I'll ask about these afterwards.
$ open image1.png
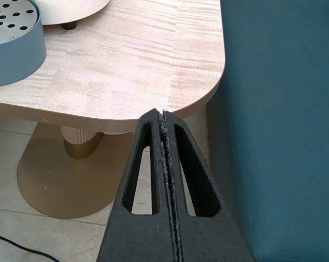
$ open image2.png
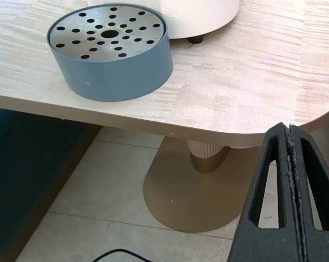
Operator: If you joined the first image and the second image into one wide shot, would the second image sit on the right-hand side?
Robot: No.
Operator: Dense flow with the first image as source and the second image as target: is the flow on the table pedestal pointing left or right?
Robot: Right.
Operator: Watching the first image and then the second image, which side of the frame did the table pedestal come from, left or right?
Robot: Left.
